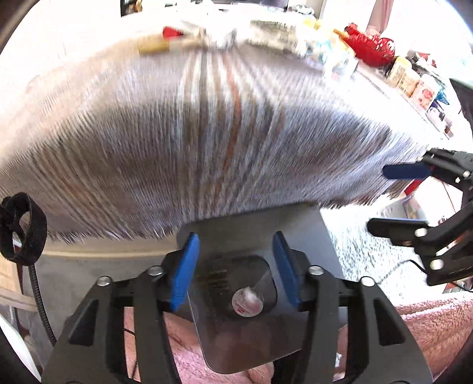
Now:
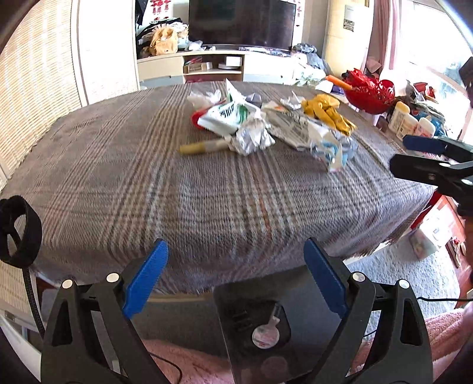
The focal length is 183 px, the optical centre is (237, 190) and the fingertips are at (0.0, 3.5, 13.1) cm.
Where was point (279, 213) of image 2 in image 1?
[257, 86]
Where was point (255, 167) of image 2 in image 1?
[228, 57]
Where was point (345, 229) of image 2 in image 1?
[353, 134]
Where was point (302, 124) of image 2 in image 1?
[288, 29]
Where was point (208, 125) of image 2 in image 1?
[176, 25]
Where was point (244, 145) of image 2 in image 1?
[214, 38]
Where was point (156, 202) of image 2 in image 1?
[95, 93]
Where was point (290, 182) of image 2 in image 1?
[273, 68]
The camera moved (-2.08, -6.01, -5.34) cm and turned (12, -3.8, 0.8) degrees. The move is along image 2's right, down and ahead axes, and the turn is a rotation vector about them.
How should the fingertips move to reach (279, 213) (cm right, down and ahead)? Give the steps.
Match in image 1: (257, 86)
Lens distortion: too large to triangulate
Depth ≈ 15.8 cm
Right of the camera ≈ 3.8 cm
Down from the camera ≈ 2.0 cm
Offset = (right, down, depth) - fingertips = (3.8, 2.0, 15.8) - (0.0, 3.5, 13.1) = (3.8, -1.5, 2.7) cm
Would closing now pinch that exact spot? no
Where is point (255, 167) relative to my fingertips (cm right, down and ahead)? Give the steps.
Match in image 1: (228, 57)
Lens distortion: too large to triangulate
Depth ≈ 20.1 cm
Right of the camera = (x - centre x) * depth / focal length = (255 - 237) * 20.1 / 183 = 2.0 cm
Down from the camera = (y - centre y) * depth / focal length = (167 - 190) * 20.1 / 183 = -2.5 cm
Offset = (right, down, depth) - fingertips = (2.0, -2.5, 20.1) - (0.0, 3.5, 13.1) = (2.0, -6.0, 7.0) cm
Would closing now pinch that exact spot? no
